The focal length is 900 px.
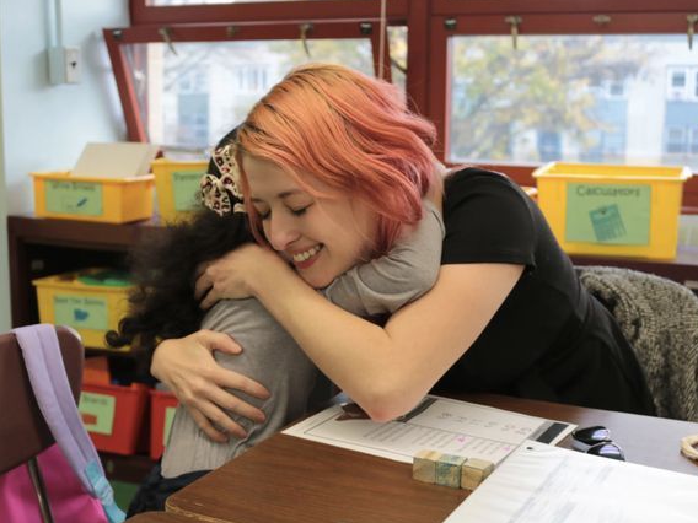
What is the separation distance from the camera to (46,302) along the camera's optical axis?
2560 millimetres

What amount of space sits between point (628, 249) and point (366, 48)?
41.8 inches

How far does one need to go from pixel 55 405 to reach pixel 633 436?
860 mm

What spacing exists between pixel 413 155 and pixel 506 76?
1425 millimetres

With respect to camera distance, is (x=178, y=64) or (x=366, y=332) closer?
(x=366, y=332)

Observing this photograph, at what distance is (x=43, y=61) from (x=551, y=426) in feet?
6.83

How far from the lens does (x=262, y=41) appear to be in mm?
2795

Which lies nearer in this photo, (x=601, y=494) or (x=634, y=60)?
(x=601, y=494)

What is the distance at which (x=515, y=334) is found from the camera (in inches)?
53.1

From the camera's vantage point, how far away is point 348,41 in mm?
2707

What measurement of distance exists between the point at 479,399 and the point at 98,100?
2031mm

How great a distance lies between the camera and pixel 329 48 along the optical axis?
2.73 meters

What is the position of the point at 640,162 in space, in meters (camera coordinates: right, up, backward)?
(0.79, 0.27, -2.43)

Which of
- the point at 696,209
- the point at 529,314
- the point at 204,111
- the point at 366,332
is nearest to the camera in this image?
the point at 366,332

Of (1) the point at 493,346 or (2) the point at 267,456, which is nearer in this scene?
(2) the point at 267,456

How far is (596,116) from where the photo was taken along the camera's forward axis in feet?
8.06

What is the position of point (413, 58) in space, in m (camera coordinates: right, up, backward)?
(0.18, 0.58, -2.56)

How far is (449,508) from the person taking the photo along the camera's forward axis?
88 centimetres

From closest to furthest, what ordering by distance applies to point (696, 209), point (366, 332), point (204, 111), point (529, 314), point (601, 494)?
point (601, 494) < point (366, 332) < point (529, 314) < point (696, 209) < point (204, 111)

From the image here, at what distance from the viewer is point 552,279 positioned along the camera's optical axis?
134 centimetres

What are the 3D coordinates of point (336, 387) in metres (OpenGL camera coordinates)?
(-0.02, -0.19, -1.38)

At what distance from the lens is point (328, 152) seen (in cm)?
114

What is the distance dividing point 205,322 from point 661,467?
2.15ft
